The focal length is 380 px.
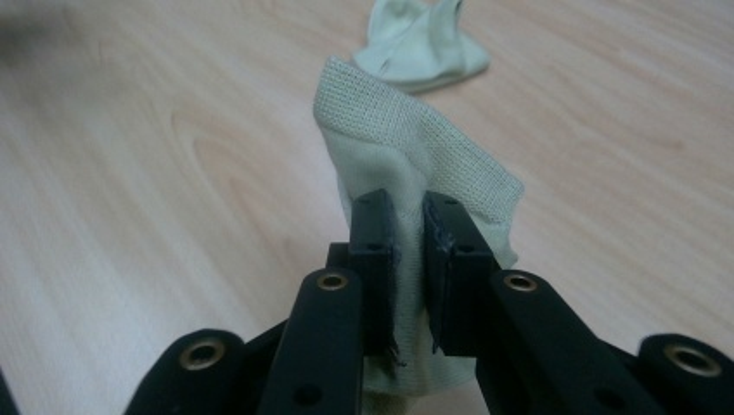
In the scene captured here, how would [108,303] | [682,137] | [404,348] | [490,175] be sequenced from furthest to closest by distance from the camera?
[682,137] → [108,303] → [490,175] → [404,348]

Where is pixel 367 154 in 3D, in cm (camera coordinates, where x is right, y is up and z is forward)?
(0.0, 1.4, 10.2)

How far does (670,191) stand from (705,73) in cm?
12.7

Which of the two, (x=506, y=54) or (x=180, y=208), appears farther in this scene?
(x=506, y=54)

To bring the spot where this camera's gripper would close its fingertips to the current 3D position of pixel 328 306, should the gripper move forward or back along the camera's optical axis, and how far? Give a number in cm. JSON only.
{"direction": "back", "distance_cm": 4.8}

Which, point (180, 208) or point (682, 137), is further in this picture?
point (682, 137)

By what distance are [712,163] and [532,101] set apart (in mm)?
114

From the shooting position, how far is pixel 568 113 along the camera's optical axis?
24.9 centimetres

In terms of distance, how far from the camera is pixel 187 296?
0.178 meters

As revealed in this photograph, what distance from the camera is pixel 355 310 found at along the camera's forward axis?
0.063m

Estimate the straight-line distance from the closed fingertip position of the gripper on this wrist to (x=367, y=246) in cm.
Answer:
3.6

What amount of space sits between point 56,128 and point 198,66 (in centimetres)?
9.3

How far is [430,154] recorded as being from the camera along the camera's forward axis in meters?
0.111

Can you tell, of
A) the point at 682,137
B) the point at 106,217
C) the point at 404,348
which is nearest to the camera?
the point at 404,348

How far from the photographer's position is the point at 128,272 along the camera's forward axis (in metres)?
0.182

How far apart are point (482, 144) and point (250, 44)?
0.589ft

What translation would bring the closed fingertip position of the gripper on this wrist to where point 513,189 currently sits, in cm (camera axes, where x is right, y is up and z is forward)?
(3.9, 1.2, 1.1)

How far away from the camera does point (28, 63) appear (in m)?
0.254

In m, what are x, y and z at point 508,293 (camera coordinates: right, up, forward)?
(0.026, -0.016, 0.068)

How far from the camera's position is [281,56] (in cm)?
26.7

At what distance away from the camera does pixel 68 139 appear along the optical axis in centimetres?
22.2

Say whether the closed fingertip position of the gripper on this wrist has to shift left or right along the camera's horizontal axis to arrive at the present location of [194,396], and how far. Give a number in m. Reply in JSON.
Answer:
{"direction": "left", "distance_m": 0.032}

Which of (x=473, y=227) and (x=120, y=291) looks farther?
(x=120, y=291)

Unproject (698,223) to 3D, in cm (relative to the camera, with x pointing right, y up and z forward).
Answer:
(18.6, -0.9, 21.0)

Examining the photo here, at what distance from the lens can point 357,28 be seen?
0.939 feet

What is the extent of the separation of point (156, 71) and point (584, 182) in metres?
0.284

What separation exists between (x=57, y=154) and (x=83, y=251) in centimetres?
7.1
